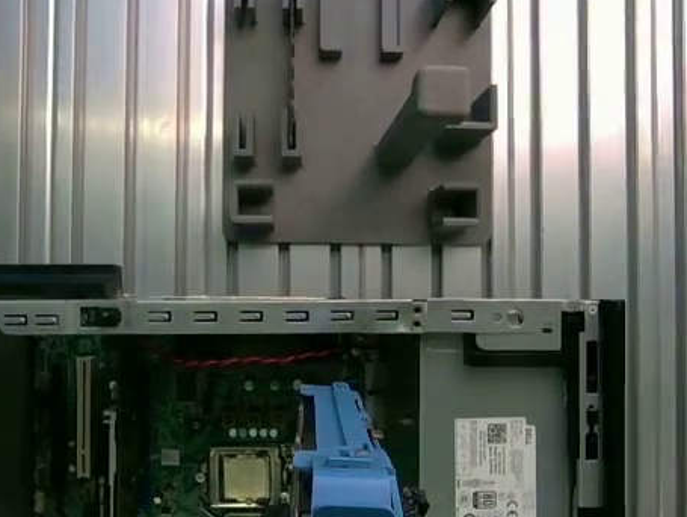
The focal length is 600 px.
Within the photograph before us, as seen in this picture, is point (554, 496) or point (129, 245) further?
point (129, 245)

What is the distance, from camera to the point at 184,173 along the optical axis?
45.4 cm

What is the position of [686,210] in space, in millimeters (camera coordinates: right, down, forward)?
(275, -38, 499)

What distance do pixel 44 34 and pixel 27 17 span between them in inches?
0.75

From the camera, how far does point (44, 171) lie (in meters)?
0.442

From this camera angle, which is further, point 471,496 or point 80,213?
point 80,213

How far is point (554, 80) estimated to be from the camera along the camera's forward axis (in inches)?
19.52

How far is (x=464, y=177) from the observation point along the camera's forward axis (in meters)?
0.476

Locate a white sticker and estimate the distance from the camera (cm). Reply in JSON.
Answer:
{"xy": [495, 476], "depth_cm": 30.7}

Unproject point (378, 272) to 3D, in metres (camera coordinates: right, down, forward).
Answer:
(0.026, 0.012, 0.466)

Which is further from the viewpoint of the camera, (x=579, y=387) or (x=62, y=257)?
(x=62, y=257)

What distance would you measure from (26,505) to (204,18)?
15.10 inches

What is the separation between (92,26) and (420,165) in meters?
0.273

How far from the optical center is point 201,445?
1.401 feet

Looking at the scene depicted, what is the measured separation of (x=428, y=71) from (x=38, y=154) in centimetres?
29.8

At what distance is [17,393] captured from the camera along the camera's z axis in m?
0.382

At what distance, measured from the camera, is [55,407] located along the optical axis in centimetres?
41.6

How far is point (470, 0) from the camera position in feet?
1.583
